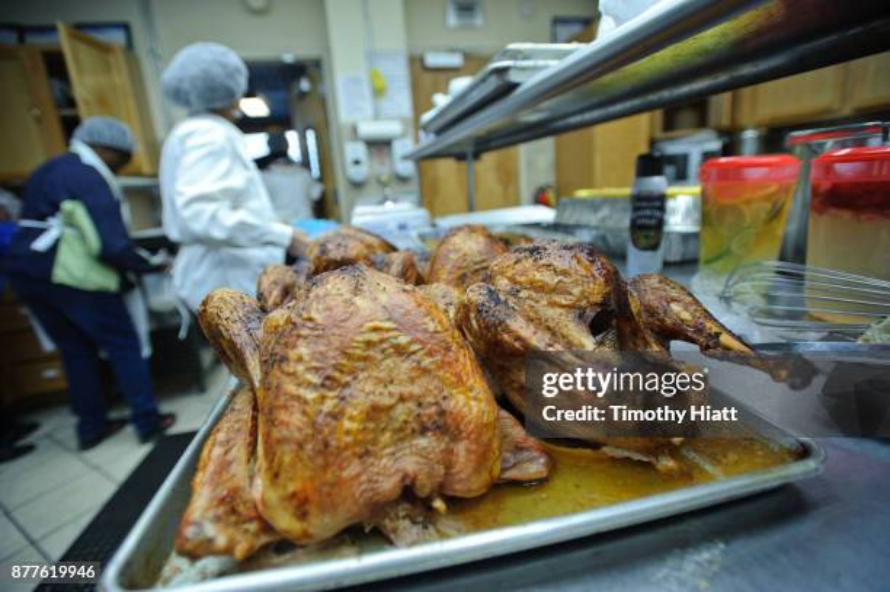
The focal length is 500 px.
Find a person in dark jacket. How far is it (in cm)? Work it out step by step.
Position in the image: (85, 275)
Edge pixels: (76, 130), (108, 435)
Span in pixels = sqrt((108 - 76)**2 + (435 - 130)**2) = 307 px
Real span ~ 140.5 cm
Depth = focal length * real span / span in pixels = 500 * 140.5 / 307 = 228.8 cm
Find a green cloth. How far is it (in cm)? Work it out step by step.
Position in the image: (82, 253)
Edge pixels: (66, 200), (93, 291)
Span in pixels = sqrt((93 - 66)**2 + (291 - 200)**2) = 95 px
Real span ~ 42.7 cm
Depth = focal length * real span / span in pixels = 500 * 42.7 / 95 = 224.7 cm
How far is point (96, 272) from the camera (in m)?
2.300
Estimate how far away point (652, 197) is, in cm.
129.4
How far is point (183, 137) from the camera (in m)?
2.025
